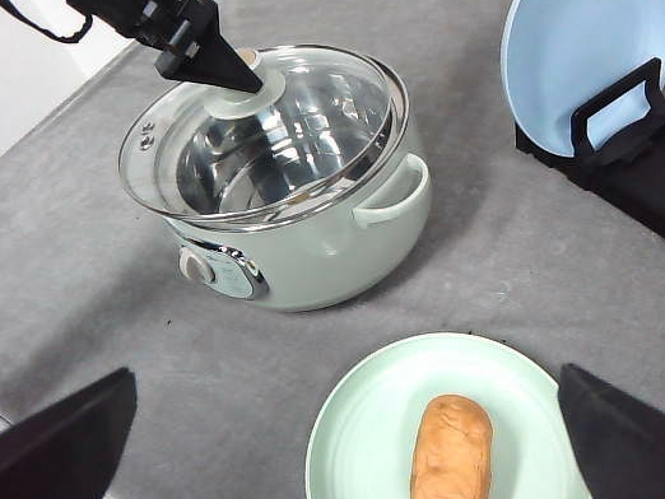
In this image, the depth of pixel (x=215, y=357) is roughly fifty-five centimetres.
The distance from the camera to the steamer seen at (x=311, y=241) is forty-six centimetres.
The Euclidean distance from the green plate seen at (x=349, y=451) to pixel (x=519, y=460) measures thirteen centimetres.
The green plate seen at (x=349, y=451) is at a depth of forty-five centimetres.
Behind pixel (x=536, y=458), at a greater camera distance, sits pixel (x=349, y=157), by eighteen centimetres.
